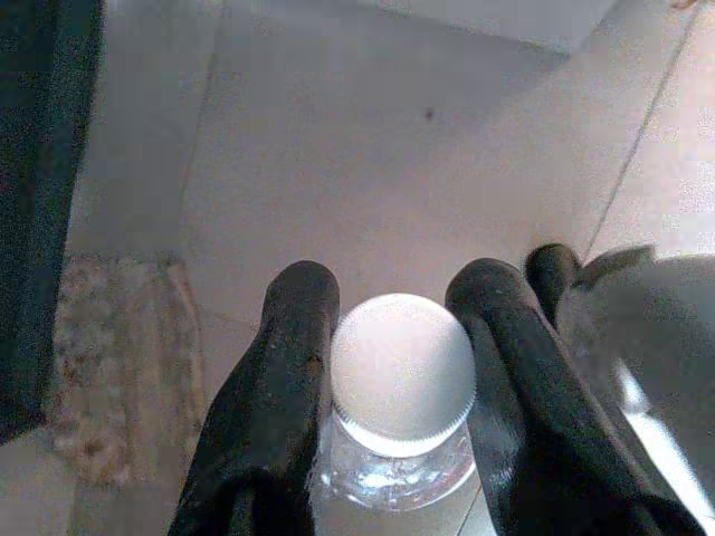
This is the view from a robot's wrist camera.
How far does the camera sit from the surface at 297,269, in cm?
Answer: 9.8 centimeters.
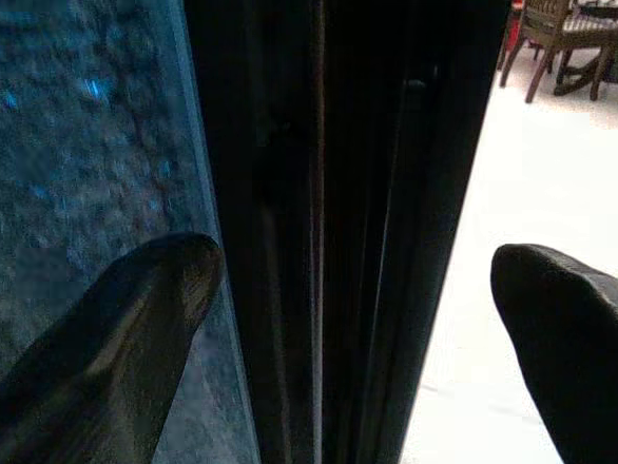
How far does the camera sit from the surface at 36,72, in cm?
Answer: 10.2 centimeters.
